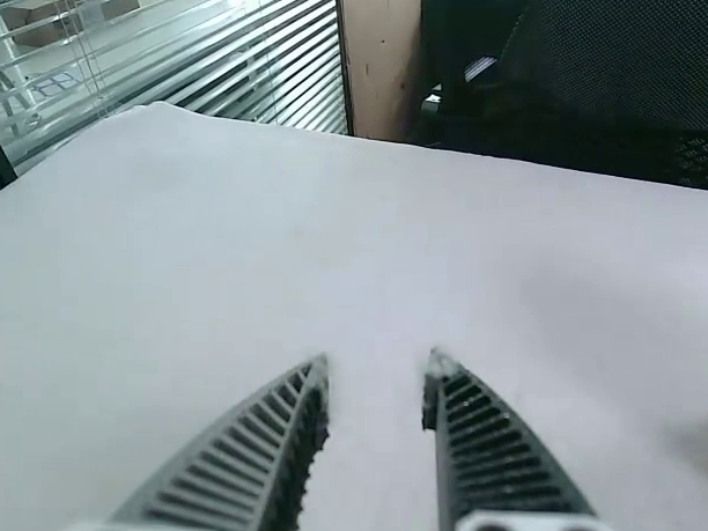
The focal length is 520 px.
The camera's distance to pixel (577,87) comes out to 61.5 cm.
The picture puts pixel (602,184) at a depth of 39.6 cm.
Comparing how far pixel (171,307) and pixel (41,163) are from the camera, the nearer is pixel (171,307).
From the lens, pixel (39,436) is about 25.5 cm away.
Of pixel (390,203) and pixel (221,307), the camera is farther from pixel (390,203).
Pixel (171,307) and pixel (221,307) are 3.0 cm apart.
A straight line from pixel (390,203) to pixel (39,436) would be 25.7 cm long.
